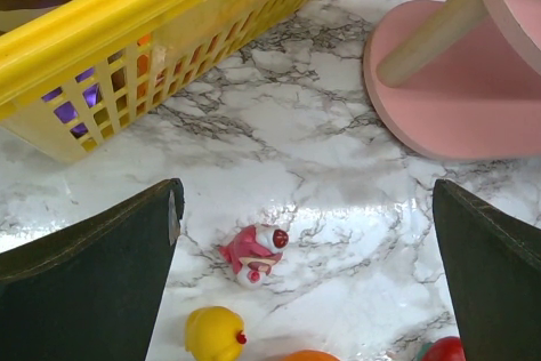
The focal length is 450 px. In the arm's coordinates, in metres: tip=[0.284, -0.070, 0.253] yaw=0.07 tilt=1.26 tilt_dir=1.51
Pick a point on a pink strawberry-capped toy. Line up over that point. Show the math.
Pink strawberry-capped toy: pixel (251, 253)
Where the gripper would land: (208, 256)
Offset right in the picture ≈ 0.024 m
Offset up in the picture ≈ -0.001 m
Picture right, in the arm's axes = (cos(yaw), sin(yaw)) = (cos(0.07), sin(0.07)) = (0.998, 0.070)
Picture up, in the arm's axes = (-sin(yaw), cos(yaw)) = (-0.070, 0.998)
Move = offset right * picture right + offset up * picture up = 0.024 * (0.998, 0.070) + (-0.001) * (-0.070, 0.998) = (0.024, 0.001) m
Goal = tip + move = (0.284, -0.070) + (0.024, 0.001) = (0.308, -0.069) m
Distance to move = sqrt(0.024^2 + 0.001^2) = 0.024 m
Lined up before moving (within 0.02 m)? 0.024 >= 0.02, so no
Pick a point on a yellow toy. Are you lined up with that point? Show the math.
Yellow toy: pixel (214, 328)
Where the gripper would land: (208, 256)
Offset right in the picture ≈ 0.001 m
Offset up in the picture ≈ -0.051 m
Picture right, in the arm's axes = (cos(yaw), sin(yaw)) = (cos(0.07), sin(0.07)) = (0.998, 0.070)
Picture up, in the arm's axes = (-sin(yaw), cos(yaw)) = (-0.070, 0.998)
Move = offset right * picture right + offset up * picture up = 0.001 * (0.998, 0.070) + (-0.051) * (-0.070, 0.998) = (0.005, -0.051) m
Goal = tip + move = (0.284, -0.070) + (0.005, -0.051) = (0.289, -0.121) m
Distance to move = sqrt(0.005^2 + (-0.051)^2) = 0.051 m
Lined up (within 0.02 m)? 0.051 >= 0.02, so no
